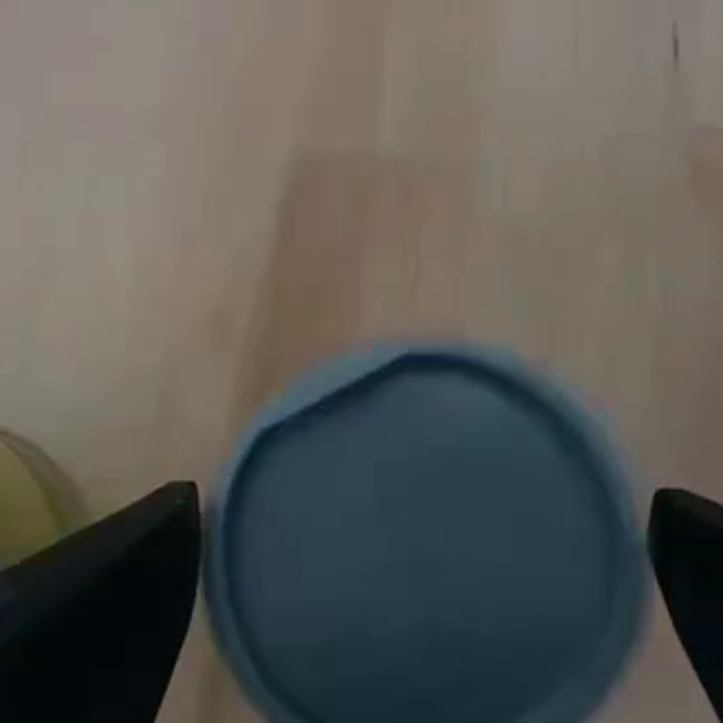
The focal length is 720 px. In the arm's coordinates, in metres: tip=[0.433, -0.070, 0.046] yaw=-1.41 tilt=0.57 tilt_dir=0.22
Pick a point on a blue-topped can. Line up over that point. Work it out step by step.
Blue-topped can: pixel (417, 596)
Going straight down, the gripper lands at: (444, 529)
Gap right in the image ≈ -0.004 m
Gap up in the image ≈ -0.011 m
Image right, in the arm's axes = (cos(yaw), sin(yaw)) = (cos(-1.41), sin(-1.41)) = (0.160, -0.987)
Image up, in the arm's axes = (-sin(yaw), cos(yaw)) = (0.987, 0.160)
Move = gap right × image right + gap up × image up = -0.004 × (0.160, -0.987) + (-0.011) × (0.987, 0.160) = (-0.011, 0.002) m
New position = tip + move = (0.433, -0.070) + (-0.011, 0.002) = (0.422, -0.068) m
Length of the move = √((-0.011)² + 0.002²) = 0.011 m
Lined up before the move (within 0.02 m)? 0.011 < 0.02, so yes
